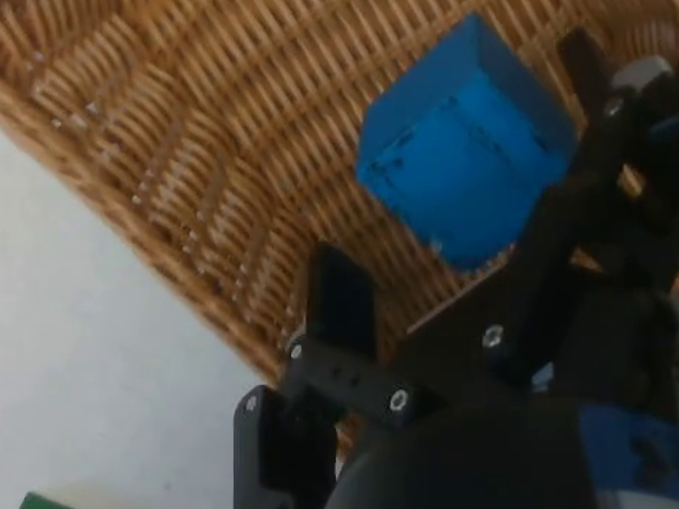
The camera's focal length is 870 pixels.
Query: Work out how far the blue cube at (x=464, y=157) is from the camera's viewpoint. Use mm.
Result: Roughly 254 mm
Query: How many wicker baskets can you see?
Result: One
Query: distance camera the spot at pixel (x=261, y=118)
Use mm.
Result: Roughly 313 mm
Query: In terms of depth, which comes first from the camera: the spot at pixel (x=170, y=150) or the spot at pixel (x=179, y=309)?
Result: The spot at pixel (x=170, y=150)
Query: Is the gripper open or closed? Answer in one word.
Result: Open
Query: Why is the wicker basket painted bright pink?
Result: The basket isn't pink; it's a golden brown colour.
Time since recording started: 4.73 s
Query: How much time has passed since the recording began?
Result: 4.73 s
